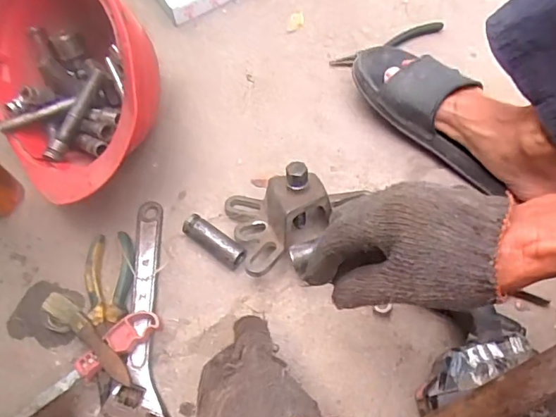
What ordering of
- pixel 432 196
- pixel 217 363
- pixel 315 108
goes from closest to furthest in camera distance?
pixel 432 196, pixel 217 363, pixel 315 108

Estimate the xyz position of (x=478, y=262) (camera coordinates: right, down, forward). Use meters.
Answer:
(0.122, 0.033, 0.304)

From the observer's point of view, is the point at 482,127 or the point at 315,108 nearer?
the point at 482,127

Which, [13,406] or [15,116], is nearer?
[13,406]

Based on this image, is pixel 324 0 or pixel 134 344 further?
pixel 324 0

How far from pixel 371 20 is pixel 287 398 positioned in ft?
1.896

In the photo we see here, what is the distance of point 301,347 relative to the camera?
0.543 metres

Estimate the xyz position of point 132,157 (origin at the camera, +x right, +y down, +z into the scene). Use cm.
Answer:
(-18.5, -6.5, 63.5)

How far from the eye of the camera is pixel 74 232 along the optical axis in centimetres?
62.2

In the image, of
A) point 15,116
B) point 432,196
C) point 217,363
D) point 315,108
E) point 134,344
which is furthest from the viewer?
point 315,108

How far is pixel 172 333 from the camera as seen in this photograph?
556 mm

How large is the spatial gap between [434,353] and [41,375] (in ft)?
1.398

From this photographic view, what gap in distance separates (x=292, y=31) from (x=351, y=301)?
0.492 m

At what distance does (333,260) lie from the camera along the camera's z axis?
35.9cm

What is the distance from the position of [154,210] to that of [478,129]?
391 millimetres

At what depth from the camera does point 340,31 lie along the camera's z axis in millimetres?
727

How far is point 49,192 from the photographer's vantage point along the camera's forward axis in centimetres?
55.6

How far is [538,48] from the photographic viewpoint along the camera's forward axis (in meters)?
0.448

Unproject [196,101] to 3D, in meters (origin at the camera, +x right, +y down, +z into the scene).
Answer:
(-0.112, -0.147, 0.688)

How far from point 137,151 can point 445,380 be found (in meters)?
0.443

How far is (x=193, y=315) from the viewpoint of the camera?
56.3 cm

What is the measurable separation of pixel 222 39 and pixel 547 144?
1.473 ft

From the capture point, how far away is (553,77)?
0.457m
